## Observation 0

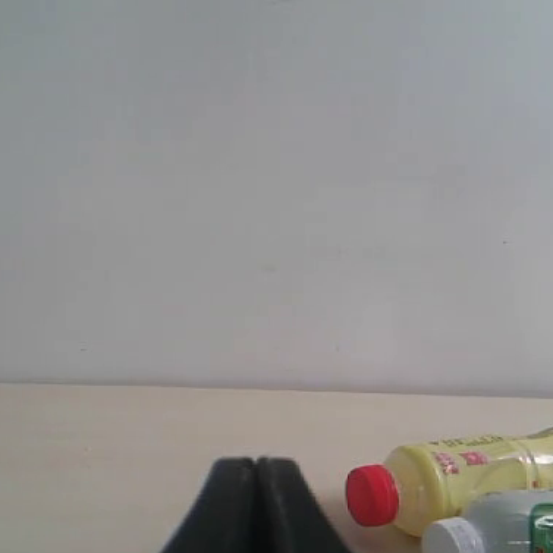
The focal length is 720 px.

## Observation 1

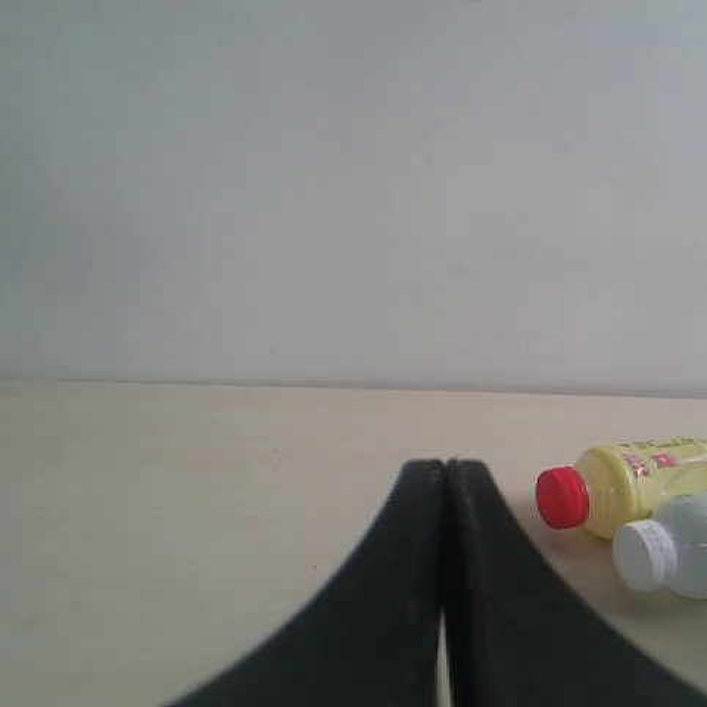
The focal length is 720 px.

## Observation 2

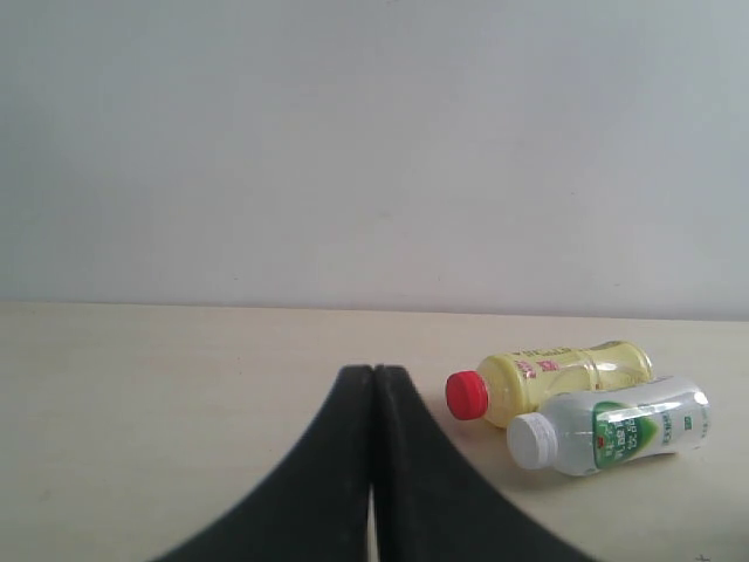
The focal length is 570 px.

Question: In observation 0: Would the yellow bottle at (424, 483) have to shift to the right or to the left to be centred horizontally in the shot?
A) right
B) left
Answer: B

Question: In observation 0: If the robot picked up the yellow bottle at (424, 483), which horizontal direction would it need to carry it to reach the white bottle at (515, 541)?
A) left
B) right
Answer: B

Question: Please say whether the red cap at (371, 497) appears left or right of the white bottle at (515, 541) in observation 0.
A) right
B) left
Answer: B

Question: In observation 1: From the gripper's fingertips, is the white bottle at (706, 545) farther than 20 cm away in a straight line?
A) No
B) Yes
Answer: B

